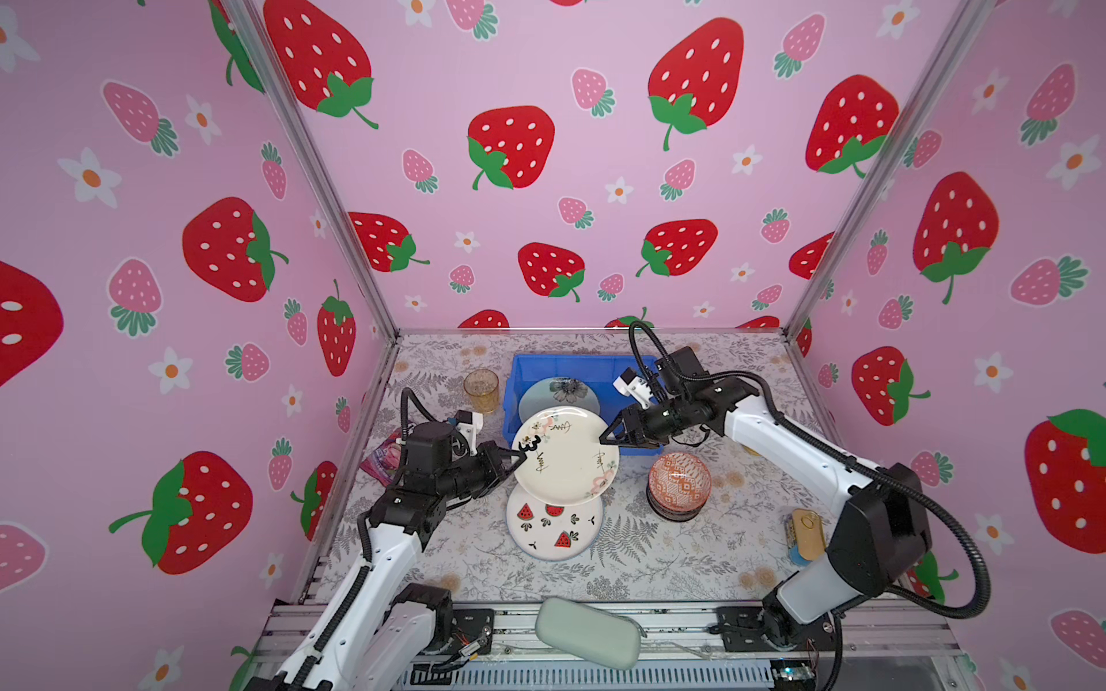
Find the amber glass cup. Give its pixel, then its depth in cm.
(483, 391), 97.7 cm
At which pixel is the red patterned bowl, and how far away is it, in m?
(679, 482), 0.861 m
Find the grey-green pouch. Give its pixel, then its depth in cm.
(595, 633), 73.0 cm
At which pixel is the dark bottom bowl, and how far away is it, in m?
(676, 516), 0.809 m
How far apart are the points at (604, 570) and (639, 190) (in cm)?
82.2
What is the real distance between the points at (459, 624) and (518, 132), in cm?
95.7
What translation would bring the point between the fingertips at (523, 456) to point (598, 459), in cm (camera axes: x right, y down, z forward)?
13.8, 0.7, 0.1
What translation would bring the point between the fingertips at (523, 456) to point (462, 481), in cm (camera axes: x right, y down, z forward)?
-8.4, 1.5, -11.8
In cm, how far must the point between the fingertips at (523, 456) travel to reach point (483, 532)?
22.2
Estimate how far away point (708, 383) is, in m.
0.67
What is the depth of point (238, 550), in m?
0.67
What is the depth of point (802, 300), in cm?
118.5
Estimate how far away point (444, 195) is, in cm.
96.3
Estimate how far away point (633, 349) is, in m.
0.76
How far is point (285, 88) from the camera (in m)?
0.78
